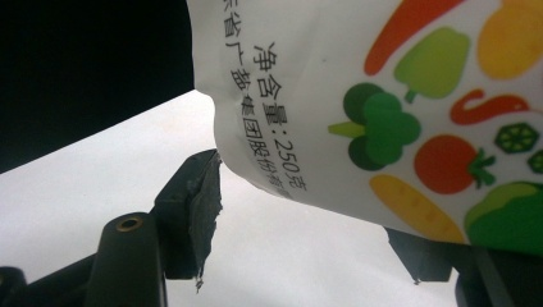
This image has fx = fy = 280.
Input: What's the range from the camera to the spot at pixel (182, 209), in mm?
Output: 71 millimetres.
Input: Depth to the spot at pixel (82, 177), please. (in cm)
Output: 27.8 centimetres.
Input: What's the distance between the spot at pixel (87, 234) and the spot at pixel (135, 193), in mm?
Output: 49 millimetres.
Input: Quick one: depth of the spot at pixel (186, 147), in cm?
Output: 31.0 centimetres.
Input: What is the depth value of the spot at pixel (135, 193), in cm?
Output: 24.7 centimetres.
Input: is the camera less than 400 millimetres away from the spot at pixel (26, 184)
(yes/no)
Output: Yes.
